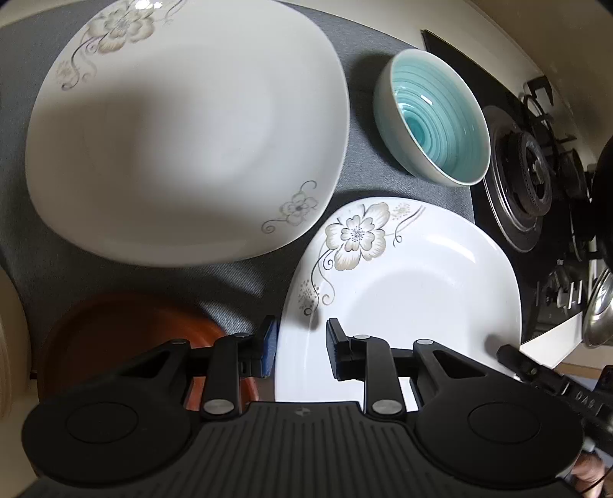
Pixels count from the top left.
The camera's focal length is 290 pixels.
* **distance from camera to pixel (231,353):** 8.7 centimetres.
* **the small white flowered plate @ (414,290) vs the teal bowl @ (433,118) nearer:** The small white flowered plate.
* **the large white flowered plate @ (188,130) camera distance:** 15.6 centimetres.
* **depth to the burner @ (532,172):** 28.0 centimetres.
* **the grey mat @ (383,53) camera distance:** 22.2 centimetres.
